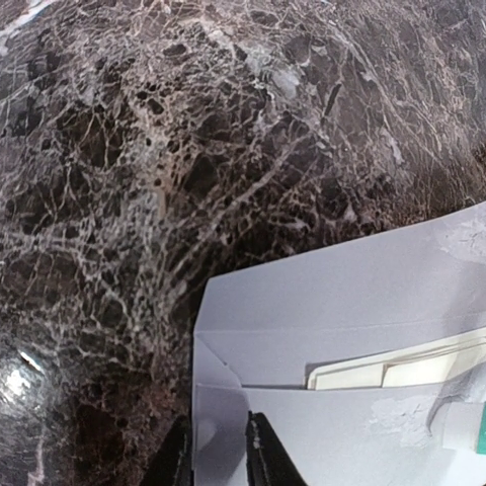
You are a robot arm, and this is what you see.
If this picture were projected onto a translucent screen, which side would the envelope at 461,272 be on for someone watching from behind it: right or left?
Left.
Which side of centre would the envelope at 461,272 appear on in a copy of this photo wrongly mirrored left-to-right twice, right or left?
Right.
